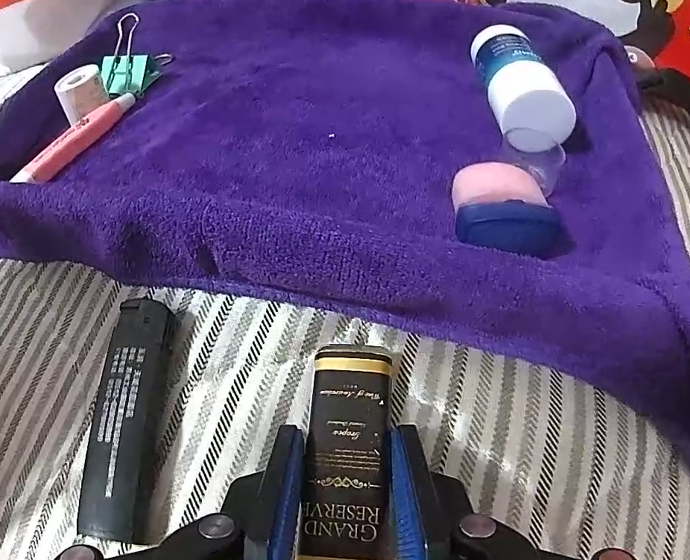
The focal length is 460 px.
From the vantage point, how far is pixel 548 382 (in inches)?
5.15

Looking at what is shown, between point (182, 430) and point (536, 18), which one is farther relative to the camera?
point (536, 18)

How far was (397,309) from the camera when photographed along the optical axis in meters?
0.134

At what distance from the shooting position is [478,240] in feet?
0.489

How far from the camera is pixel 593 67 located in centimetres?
20.5

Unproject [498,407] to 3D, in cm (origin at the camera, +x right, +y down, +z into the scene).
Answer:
(4.6, 3.7, 12.7)

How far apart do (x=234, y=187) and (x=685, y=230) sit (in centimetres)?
20.7

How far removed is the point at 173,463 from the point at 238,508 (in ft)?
0.161

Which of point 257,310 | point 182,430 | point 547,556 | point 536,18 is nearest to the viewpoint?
point 547,556

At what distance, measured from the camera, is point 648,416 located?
4.67 inches

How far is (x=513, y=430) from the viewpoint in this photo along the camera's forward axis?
12.2cm

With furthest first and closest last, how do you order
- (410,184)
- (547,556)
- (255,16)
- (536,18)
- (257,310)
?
(255,16) > (536,18) > (410,184) > (257,310) > (547,556)

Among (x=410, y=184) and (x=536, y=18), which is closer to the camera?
(x=410, y=184)

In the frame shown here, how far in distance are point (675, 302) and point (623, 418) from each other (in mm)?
42

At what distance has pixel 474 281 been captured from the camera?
11.6cm

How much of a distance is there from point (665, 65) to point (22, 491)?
1.336 feet

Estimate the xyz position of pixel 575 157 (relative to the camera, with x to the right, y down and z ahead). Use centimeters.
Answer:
(10.8, -6.0, 19.2)

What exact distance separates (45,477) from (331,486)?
9.7cm

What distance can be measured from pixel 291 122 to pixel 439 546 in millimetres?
191

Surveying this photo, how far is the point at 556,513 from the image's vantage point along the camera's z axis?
0.351ft

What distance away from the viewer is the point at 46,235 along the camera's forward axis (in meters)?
0.158

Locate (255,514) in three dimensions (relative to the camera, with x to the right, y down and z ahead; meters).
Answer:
(-0.018, 0.045, 0.080)

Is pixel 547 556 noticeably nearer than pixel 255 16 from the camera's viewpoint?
Yes
